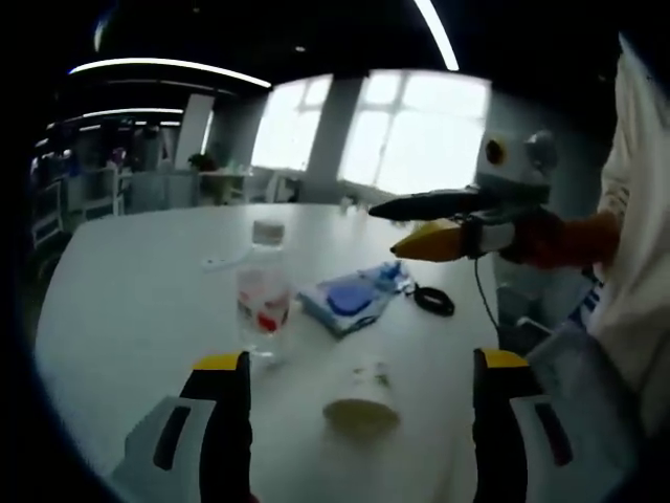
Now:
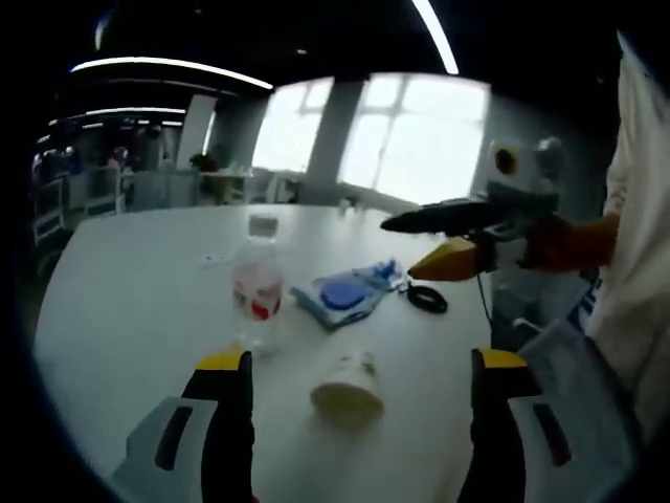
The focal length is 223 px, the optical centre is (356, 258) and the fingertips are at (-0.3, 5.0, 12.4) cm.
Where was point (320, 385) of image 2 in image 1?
[334, 401]
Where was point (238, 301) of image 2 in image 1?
[243, 312]
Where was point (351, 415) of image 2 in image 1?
[365, 427]
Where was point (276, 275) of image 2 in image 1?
[283, 284]
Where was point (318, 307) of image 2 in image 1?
[325, 313]
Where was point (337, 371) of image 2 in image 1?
[352, 386]
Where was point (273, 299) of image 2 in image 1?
[281, 309]
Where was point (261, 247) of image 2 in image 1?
[266, 256]
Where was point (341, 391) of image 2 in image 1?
[357, 406]
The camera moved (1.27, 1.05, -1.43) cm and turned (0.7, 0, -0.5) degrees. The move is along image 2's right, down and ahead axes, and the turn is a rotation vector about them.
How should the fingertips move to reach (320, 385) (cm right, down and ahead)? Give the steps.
In image 1: (334, 401)
Lens distortion: too large to triangulate
Estimated depth ≈ 18.3 cm
Right of the camera ≈ -3.4 cm
Down from the camera ≈ 11.9 cm
From the fingertips = (right, down, depth) - fingertips = (-3.4, 11.9, 18.3) - (-0.3, 5.0, 12.4) = (-3.1, 6.9, 5.9) cm
Between the fingers? no
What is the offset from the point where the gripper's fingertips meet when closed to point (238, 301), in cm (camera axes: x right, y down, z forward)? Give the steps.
In image 1: (243, 312)
Lens distortion: too large to triangulate
Estimated depth ≈ 22.2 cm
Right of the camera ≈ -13.3 cm
Down from the camera ≈ 4.8 cm
From the fingertips = (right, down, depth) - fingertips = (-13.3, 4.8, 22.2) - (-0.3, 5.0, 12.4) = (-13.0, -0.2, 9.8) cm
Between the fingers? no
